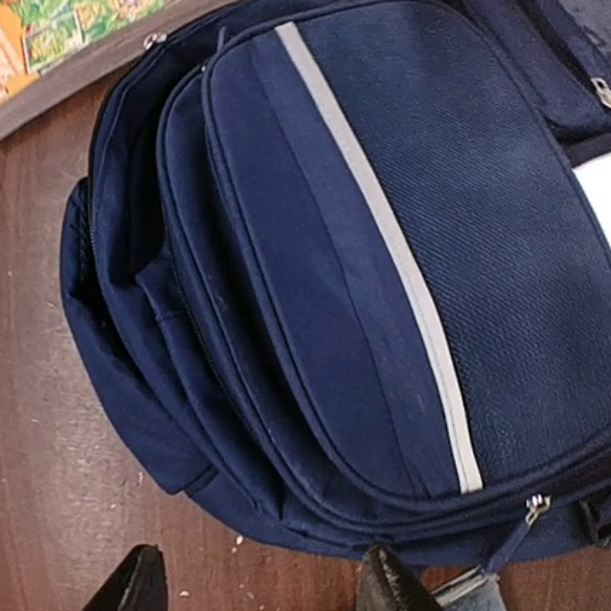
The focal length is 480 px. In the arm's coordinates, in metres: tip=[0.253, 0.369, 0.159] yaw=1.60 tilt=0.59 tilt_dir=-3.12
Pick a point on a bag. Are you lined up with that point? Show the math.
Bag: at (382, 237)
Going straight down, the gripper lands at: (259, 486)
Offset right in the image ≈ 0.050 m
Offset up in the image ≈ 0.096 m
Image right, in the arm's axes = (cos(yaw), sin(yaw)) = (cos(1.60), sin(1.60)) = (-0.029, 1.000)
Image up, in the arm's axes = (-sin(yaw), cos(yaw)) = (-1.000, -0.029)
Move = offset right × image right + offset up × image up = 0.050 × (-0.029, 1.000) + 0.096 × (-1.000, -0.029) = (-0.097, 0.047) m
New position = tip + move = (0.253, 0.369) + (-0.097, 0.047) = (0.156, 0.416) m
Length of the move = √((-0.097)² + 0.047²) = 0.108 m
Lined up (within 0.02 m)? 0.108 ≥ 0.02, so no
